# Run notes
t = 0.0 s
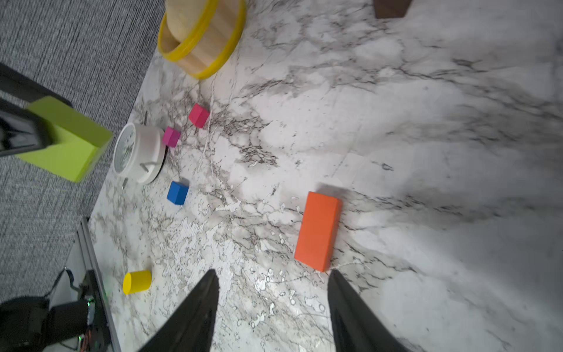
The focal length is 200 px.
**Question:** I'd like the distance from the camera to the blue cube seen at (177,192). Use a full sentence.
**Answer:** The blue cube seen at (177,192) sits 312mm from the camera.

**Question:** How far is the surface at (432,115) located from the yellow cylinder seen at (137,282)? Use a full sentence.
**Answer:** From the surface at (432,115) to the yellow cylinder seen at (137,282) it is 431mm.

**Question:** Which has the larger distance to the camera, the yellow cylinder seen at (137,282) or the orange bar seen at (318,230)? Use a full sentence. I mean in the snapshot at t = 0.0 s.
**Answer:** Given the yellow cylinder seen at (137,282) and the orange bar seen at (318,230), the farther one from the lens is the yellow cylinder.

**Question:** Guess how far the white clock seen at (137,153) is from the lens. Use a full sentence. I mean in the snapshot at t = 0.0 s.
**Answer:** The range from the camera to the white clock seen at (137,153) is 355mm.

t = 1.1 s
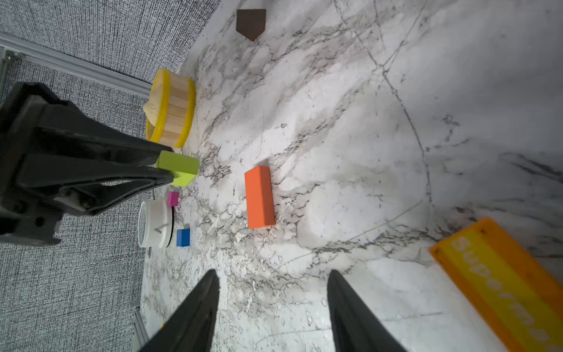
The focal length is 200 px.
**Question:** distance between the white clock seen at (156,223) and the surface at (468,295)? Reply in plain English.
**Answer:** Straight-line distance, the white clock seen at (156,223) to the surface at (468,295): 500mm.

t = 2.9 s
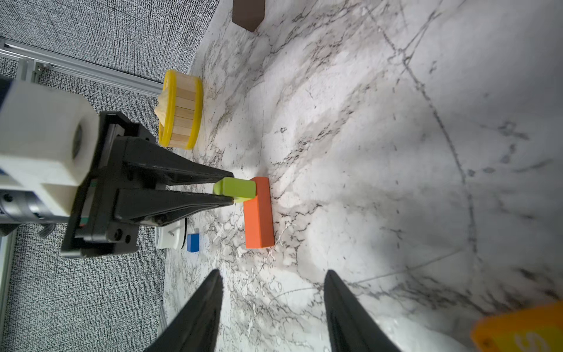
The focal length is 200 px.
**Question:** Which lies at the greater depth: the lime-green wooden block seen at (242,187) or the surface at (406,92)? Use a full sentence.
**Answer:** Looking at the lime-green wooden block seen at (242,187) and the surface at (406,92), the one further back is the lime-green wooden block seen at (242,187).

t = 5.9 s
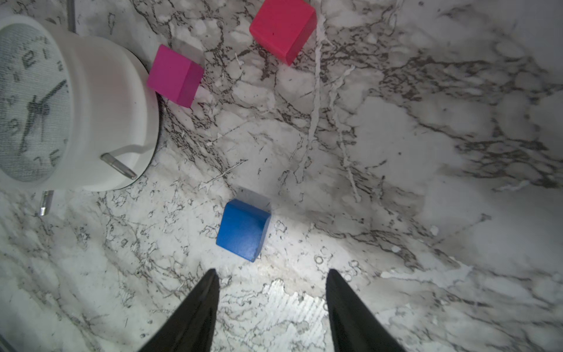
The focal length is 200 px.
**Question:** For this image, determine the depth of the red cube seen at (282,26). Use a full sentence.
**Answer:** The distance from the camera to the red cube seen at (282,26) is 118mm.

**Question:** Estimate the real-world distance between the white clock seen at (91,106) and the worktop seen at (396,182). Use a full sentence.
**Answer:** In the real scene, the white clock seen at (91,106) and the worktop seen at (396,182) are separated by 189mm, point to point.

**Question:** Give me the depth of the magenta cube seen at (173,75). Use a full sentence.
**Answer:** From the viewpoint of this photo, the magenta cube seen at (173,75) is 138mm away.

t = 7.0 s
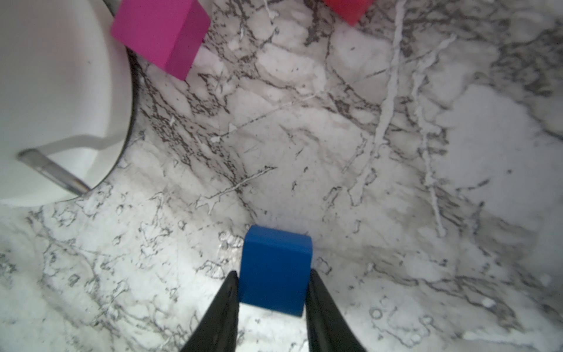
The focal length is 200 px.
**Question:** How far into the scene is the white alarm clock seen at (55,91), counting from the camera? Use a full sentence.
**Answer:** The white alarm clock seen at (55,91) sits 73mm from the camera.

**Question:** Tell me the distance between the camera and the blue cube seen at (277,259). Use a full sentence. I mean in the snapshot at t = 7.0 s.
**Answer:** The camera sees the blue cube seen at (277,259) at a depth of 83mm.

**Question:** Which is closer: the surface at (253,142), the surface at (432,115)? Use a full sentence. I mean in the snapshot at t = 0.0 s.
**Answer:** When the surface at (253,142) and the surface at (432,115) are compared by distance to the camera, the closer is the surface at (432,115).

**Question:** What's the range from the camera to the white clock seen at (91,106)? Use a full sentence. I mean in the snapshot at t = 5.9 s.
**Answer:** The scene depth at the white clock seen at (91,106) is 117mm.

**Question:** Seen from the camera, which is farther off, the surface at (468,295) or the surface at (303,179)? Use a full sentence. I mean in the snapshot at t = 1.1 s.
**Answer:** Of the surface at (468,295) and the surface at (303,179), the one farther from the camera is the surface at (303,179).

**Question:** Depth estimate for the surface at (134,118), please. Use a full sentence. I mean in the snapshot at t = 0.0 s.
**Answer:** The camera is separated from the surface at (134,118) by 535mm.

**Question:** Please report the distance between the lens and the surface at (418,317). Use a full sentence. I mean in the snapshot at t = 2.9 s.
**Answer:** The depth of the surface at (418,317) is 87mm.

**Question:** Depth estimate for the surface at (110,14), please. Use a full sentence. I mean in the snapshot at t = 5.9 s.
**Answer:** Measured from the camera, the surface at (110,14) is 168mm away.

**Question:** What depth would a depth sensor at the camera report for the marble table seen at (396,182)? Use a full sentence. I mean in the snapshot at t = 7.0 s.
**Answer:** The distance from the camera to the marble table seen at (396,182) is 88mm.

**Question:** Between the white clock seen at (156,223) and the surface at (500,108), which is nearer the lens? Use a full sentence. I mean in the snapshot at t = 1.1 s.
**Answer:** Of the surface at (500,108) and the white clock seen at (156,223), the camera is closer to the surface at (500,108).

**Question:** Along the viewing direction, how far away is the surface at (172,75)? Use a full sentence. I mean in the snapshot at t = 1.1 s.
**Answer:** The camera is separated from the surface at (172,75) by 424mm.

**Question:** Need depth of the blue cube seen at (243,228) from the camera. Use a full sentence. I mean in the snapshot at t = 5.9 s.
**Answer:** By my estimate, the blue cube seen at (243,228) is 130mm from the camera.

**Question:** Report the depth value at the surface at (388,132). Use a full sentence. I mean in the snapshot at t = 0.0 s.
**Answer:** Seen from the camera, the surface at (388,132) lies at a depth of 171mm.

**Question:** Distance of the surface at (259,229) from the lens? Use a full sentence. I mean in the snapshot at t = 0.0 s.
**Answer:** The surface at (259,229) lies at roughly 227mm from the camera.

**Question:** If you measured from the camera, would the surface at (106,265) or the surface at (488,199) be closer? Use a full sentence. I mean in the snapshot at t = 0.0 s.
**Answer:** Weighing the surface at (106,265) against the surface at (488,199) for camera distance, the nearer is the surface at (488,199).

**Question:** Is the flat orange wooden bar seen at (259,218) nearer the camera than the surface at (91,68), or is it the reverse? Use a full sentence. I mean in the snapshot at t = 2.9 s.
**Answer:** Of the flat orange wooden bar seen at (259,218) and the surface at (91,68), the shallower in depth is the flat orange wooden bar seen at (259,218).

